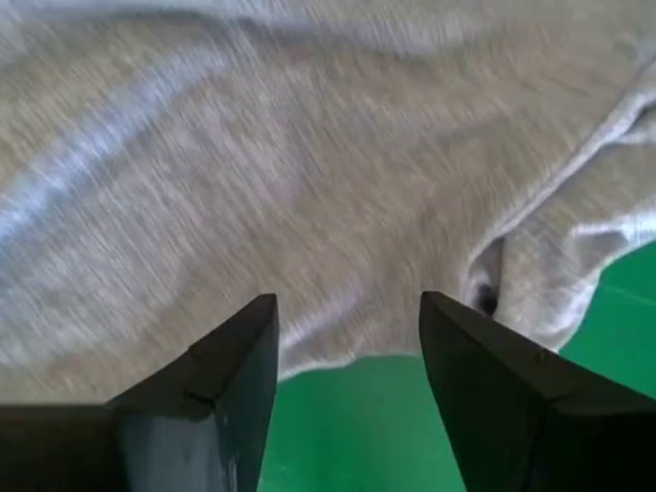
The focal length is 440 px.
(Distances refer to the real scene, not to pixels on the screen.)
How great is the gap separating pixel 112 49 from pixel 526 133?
0.476 ft

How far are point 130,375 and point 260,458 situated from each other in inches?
3.68

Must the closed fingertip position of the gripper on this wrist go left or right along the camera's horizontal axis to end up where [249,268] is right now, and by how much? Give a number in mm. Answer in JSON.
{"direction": "left", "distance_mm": 33}

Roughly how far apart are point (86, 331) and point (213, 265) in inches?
2.00

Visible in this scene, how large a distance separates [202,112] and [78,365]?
3.95 inches

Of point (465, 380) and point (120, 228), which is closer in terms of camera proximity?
point (465, 380)

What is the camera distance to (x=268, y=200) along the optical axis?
157 millimetres

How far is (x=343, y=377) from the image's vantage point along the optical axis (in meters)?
0.176

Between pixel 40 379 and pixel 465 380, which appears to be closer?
pixel 465 380

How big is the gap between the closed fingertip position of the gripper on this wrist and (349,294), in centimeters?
5.5

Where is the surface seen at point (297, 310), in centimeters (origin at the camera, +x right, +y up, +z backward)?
(-1.2, -2.4, -16.2)

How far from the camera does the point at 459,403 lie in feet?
0.282

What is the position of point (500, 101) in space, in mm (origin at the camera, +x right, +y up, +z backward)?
(63, 53, -164)

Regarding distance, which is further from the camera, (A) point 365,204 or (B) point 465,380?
(A) point 365,204

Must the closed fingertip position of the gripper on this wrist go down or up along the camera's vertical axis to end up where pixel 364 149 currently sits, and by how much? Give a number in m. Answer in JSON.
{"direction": "up", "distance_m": 0.053}

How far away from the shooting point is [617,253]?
0.166 meters

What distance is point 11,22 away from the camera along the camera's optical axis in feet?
0.437

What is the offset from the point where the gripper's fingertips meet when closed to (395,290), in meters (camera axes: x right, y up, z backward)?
(0.020, 0.002, -0.057)

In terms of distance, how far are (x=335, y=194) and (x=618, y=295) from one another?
0.139 meters

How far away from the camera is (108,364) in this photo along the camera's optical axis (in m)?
0.155

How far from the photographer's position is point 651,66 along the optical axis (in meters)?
0.171

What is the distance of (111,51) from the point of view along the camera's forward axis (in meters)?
0.140

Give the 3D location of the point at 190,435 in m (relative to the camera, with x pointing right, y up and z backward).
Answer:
(-0.015, -0.021, -0.047)

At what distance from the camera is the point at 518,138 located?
16.1cm

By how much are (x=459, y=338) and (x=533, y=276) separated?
0.311 feet
